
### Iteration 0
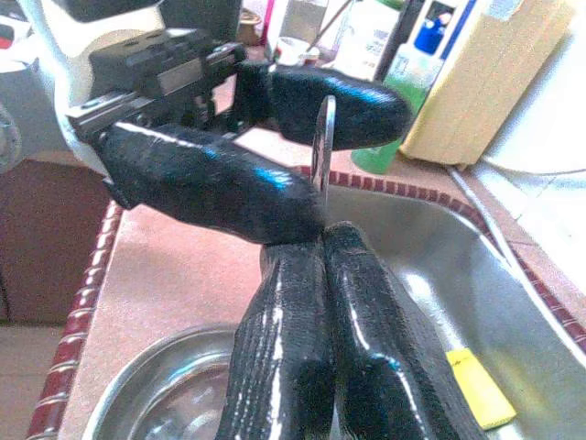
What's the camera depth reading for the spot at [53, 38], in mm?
Its depth is about 124 mm.
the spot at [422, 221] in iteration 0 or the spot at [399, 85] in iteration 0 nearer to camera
It's the spot at [399, 85] in iteration 0.

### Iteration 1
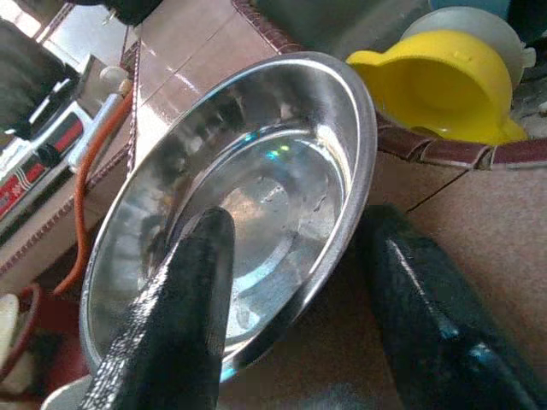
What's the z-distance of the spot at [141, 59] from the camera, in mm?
494 mm, roughly.
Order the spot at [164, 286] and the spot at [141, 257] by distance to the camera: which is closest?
The spot at [164, 286] is nearer the lens.
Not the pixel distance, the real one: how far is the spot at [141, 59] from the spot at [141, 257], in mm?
roughly 403 mm

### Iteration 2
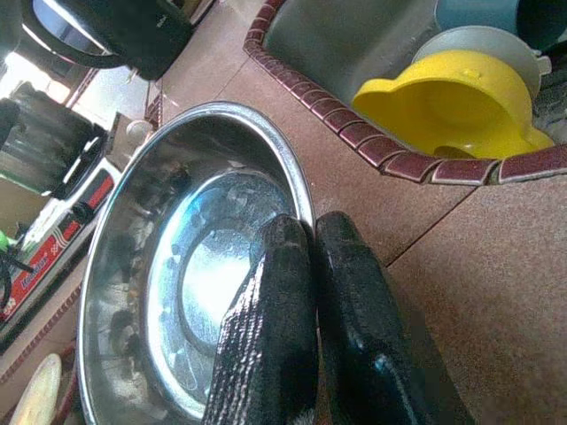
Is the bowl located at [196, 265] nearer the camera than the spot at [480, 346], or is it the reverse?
I'd say the spot at [480, 346].
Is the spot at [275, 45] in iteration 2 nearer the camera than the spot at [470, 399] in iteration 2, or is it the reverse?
The spot at [470, 399] in iteration 2 is closest.
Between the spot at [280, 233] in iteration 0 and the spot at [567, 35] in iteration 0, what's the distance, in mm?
Close to 612 mm.
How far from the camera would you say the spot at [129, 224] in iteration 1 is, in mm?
About 191 mm from the camera.
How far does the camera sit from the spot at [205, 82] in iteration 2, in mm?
It's 417 mm away.
